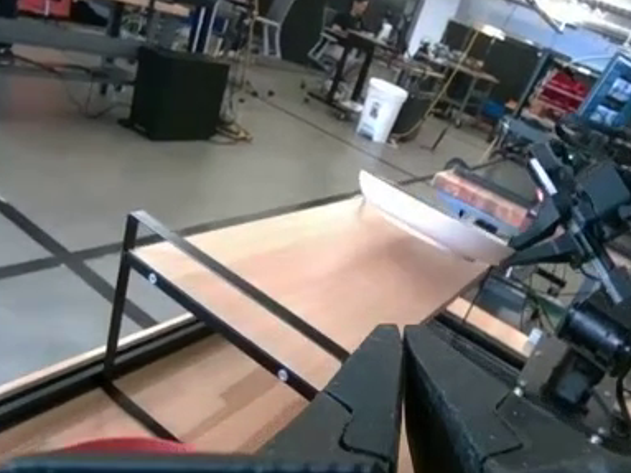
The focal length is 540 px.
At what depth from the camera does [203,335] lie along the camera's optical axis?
0.594 m

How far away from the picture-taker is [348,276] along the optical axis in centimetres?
50.5

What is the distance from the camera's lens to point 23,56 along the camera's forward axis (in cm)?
358.1

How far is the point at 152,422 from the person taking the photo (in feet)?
1.538

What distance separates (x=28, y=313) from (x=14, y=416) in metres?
1.606

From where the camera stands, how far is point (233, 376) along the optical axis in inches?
21.79

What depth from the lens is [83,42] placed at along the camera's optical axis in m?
3.463

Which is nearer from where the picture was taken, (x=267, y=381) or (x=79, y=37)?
(x=267, y=381)

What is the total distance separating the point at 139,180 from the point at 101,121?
37.19 inches

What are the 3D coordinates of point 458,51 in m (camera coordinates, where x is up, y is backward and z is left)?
(1.682, -4.831, -1.314)

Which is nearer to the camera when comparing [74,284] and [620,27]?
[74,284]

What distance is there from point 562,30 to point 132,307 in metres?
4.173

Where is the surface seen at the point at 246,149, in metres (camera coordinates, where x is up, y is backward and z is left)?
(0.685, -4.297, 0.535)

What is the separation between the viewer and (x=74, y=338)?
1.812m

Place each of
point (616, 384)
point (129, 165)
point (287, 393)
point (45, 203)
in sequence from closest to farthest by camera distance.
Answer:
point (287, 393) < point (616, 384) < point (45, 203) < point (129, 165)

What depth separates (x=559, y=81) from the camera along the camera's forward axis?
175.06 inches

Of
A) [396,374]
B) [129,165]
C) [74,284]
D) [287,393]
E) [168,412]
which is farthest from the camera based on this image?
[129,165]

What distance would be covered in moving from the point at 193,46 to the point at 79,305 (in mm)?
2583

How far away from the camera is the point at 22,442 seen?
1.362 ft

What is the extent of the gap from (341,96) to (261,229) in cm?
519.3

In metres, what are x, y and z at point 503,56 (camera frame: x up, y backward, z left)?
(1.598, -4.676, -1.677)

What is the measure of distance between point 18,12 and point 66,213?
1672 mm
